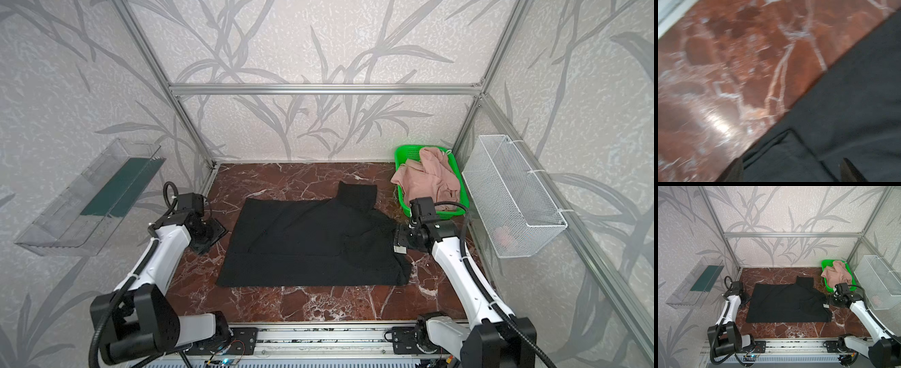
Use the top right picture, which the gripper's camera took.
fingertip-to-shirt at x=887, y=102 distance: 7.5 inches
